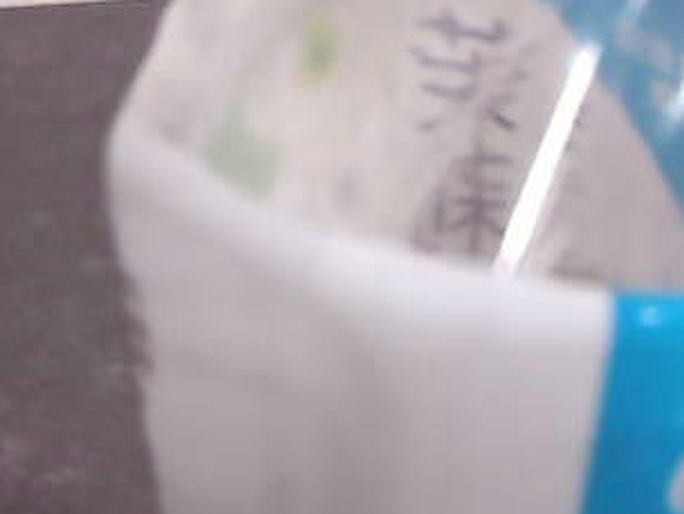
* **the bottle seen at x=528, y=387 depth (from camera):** 6 cm
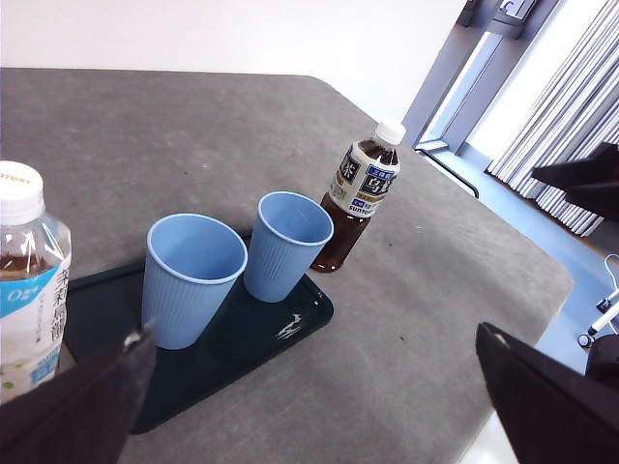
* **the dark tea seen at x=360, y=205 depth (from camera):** 52 cm
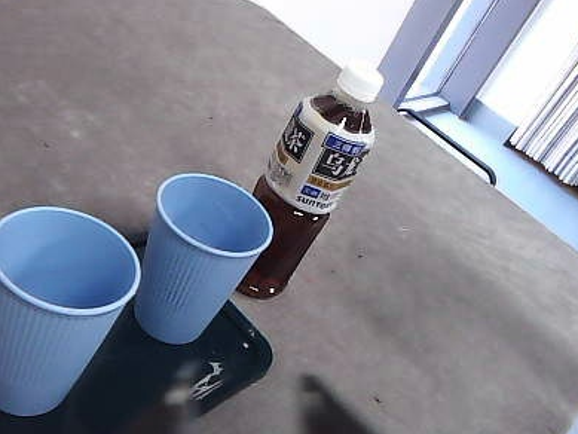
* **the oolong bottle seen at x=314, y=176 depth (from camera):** 51 cm
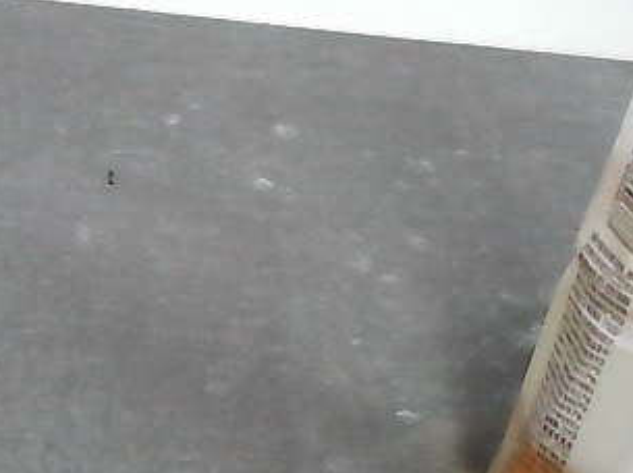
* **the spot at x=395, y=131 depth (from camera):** 57 cm
